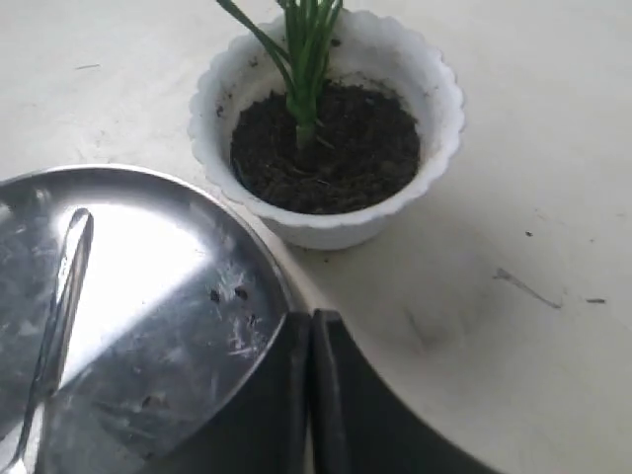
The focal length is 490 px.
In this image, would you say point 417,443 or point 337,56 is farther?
point 337,56

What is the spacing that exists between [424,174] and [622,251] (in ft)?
0.484

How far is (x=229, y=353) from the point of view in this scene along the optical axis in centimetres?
24.9

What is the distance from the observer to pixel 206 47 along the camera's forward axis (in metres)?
0.351

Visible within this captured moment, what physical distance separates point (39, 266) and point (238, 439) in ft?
0.848

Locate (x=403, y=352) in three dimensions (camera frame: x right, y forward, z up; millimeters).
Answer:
(45, 250, -70)

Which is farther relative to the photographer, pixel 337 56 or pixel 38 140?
pixel 38 140

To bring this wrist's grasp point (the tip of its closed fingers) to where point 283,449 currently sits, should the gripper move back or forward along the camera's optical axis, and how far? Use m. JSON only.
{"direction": "back", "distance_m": 0.057}

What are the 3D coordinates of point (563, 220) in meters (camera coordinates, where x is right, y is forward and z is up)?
(0.140, 0.276, -0.002)

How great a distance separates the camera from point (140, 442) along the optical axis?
0.759 ft

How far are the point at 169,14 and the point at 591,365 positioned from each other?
35.6cm

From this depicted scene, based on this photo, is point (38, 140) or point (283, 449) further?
point (38, 140)

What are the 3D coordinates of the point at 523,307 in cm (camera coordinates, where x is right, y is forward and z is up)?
(11.0, 25.9, -4.8)

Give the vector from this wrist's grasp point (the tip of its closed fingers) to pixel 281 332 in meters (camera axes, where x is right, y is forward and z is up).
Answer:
(-0.006, -0.018, 0.008)

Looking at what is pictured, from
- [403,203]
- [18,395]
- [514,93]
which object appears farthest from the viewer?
[514,93]

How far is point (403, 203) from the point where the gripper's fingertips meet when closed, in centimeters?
8.6

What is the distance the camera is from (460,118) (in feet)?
0.666

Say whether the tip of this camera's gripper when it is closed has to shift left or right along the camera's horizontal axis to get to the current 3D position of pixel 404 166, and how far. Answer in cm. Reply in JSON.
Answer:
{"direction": "right", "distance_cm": 4.2}

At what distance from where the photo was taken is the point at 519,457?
225 millimetres

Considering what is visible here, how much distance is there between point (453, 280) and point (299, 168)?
0.106 meters

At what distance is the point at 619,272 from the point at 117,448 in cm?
27.0

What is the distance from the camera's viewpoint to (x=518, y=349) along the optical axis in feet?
0.819

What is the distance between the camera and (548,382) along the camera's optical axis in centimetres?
24.1

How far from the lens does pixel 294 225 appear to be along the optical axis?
0.193m

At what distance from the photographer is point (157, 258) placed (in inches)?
10.92

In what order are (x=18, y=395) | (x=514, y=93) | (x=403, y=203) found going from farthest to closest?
(x=514, y=93) → (x=18, y=395) → (x=403, y=203)
